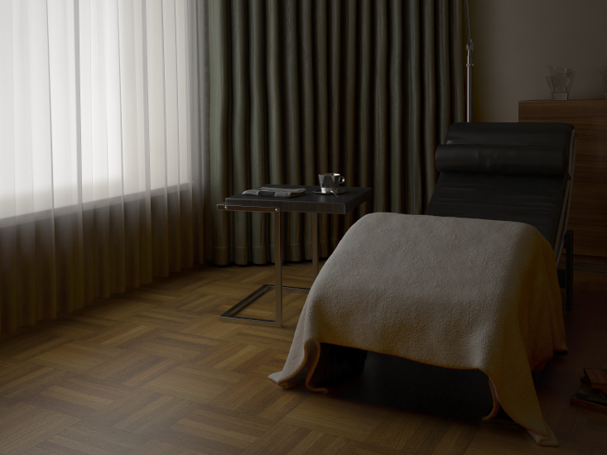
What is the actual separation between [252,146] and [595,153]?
1797 mm

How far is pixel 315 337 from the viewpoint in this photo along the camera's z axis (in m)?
2.28

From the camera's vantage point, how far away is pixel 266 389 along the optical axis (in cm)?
245

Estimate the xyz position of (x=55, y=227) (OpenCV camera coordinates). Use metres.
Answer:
(-1.04, 0.00, 3.05)

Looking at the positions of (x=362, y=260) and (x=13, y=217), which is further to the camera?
(x=13, y=217)

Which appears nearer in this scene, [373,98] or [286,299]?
[286,299]

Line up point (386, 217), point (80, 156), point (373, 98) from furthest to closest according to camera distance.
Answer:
1. point (373, 98)
2. point (80, 156)
3. point (386, 217)

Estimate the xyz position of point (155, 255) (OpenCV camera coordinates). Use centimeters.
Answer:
(-74, 14, 368)

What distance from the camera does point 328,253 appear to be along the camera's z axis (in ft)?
13.9

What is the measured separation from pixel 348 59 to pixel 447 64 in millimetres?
605

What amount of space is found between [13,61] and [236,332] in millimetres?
1386

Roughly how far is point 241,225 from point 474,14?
194cm

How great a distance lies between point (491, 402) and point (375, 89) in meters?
2.29

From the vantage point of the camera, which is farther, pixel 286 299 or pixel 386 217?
pixel 286 299

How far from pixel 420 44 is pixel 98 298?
234cm

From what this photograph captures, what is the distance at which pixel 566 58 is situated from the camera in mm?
4251

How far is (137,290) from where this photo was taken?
11.8 feet

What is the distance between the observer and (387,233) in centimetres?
251

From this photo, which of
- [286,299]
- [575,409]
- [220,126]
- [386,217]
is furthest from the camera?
[220,126]

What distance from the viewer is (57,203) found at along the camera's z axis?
9.96 feet

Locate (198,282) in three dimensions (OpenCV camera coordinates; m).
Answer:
(-0.54, 0.28, 3.76)

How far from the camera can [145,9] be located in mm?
3366

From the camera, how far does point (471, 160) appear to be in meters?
3.39
